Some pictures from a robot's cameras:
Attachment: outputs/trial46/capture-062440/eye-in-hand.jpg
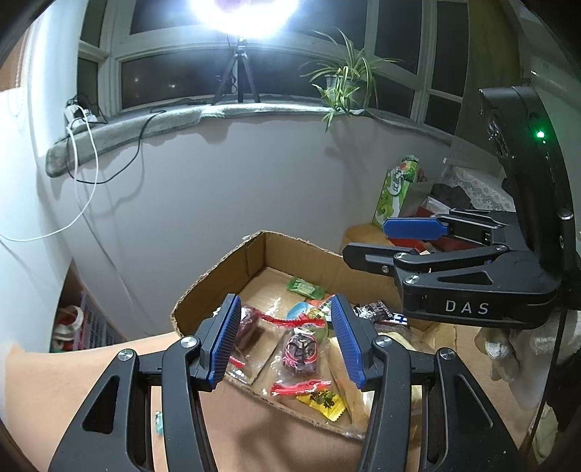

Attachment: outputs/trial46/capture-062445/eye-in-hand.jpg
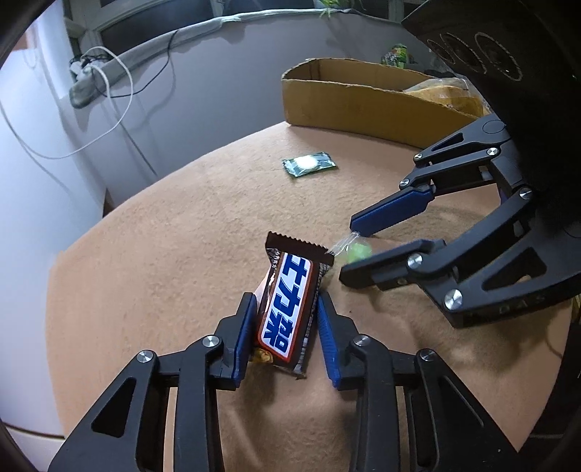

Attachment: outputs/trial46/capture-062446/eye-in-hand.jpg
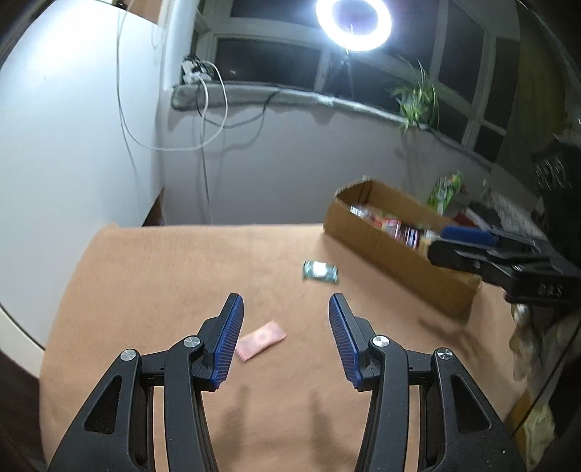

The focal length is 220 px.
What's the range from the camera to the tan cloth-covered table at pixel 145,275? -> 228 millimeters
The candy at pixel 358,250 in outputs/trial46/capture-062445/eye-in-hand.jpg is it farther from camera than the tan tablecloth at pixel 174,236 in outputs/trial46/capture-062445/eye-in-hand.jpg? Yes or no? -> No
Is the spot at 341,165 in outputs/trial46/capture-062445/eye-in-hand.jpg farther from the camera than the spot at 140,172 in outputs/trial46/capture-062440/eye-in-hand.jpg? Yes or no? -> No
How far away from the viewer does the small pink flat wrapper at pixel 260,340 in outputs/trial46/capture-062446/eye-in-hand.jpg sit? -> 197 millimeters
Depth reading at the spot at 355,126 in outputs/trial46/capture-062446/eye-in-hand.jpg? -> 639 millimeters
